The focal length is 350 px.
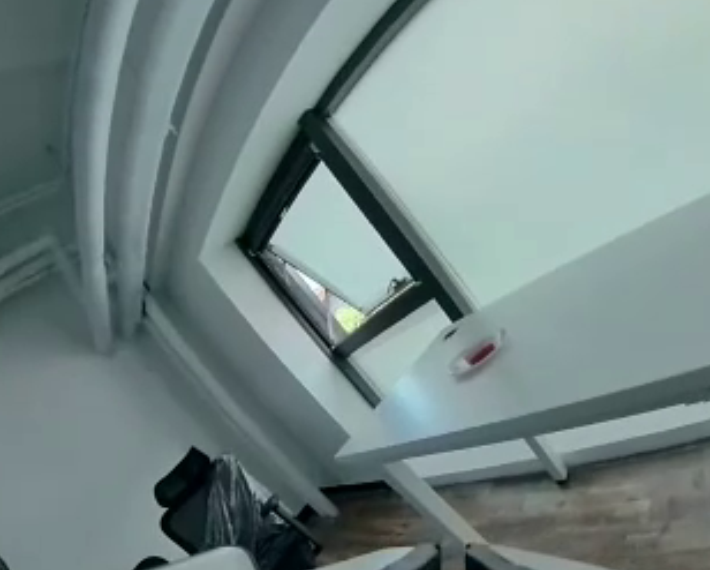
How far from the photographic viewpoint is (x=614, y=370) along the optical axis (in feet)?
1.042

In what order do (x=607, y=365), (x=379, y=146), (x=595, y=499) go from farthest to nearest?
(x=379, y=146), (x=595, y=499), (x=607, y=365)

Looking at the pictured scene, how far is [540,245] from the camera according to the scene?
119.5cm

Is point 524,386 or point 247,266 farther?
point 247,266

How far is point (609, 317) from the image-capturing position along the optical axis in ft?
1.409

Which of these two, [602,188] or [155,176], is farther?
[155,176]

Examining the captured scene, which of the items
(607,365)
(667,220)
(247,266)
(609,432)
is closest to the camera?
(607,365)

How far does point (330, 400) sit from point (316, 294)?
677 millimetres

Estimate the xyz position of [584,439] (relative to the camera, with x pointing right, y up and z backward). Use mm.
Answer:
(867, -570, -1042)

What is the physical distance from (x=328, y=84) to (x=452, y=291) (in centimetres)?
100.0

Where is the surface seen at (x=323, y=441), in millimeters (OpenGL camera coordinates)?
(-241, -1023, -2190)

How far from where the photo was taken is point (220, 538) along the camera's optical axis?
1.359 meters

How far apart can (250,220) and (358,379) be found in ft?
3.741

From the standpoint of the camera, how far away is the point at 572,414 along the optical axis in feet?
1.089

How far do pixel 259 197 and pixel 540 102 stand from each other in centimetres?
142.5

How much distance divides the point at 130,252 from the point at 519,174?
1.844 metres

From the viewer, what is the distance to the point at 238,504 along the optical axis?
57.18 inches

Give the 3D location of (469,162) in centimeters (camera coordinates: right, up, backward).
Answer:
(40.2, 46.8, -125.6)

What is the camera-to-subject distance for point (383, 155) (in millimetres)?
1472

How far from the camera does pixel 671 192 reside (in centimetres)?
83.8

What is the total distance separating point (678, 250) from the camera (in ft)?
1.445

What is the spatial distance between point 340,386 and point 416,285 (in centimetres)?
87.5

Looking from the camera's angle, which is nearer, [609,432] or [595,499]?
[595,499]
